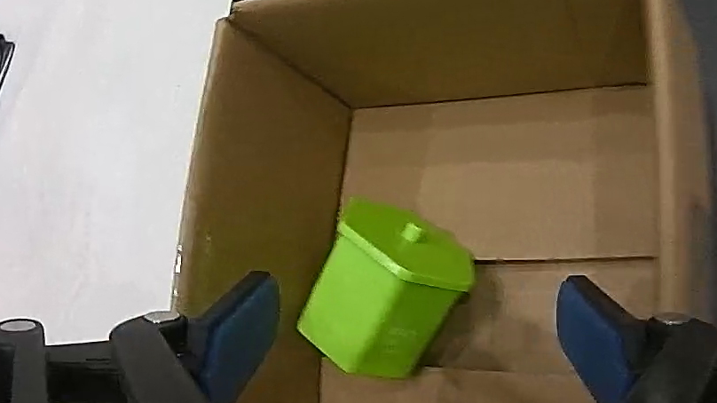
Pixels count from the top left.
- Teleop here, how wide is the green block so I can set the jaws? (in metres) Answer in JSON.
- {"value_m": 0.048}
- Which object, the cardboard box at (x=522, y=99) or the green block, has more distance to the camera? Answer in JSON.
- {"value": "cardboard box"}
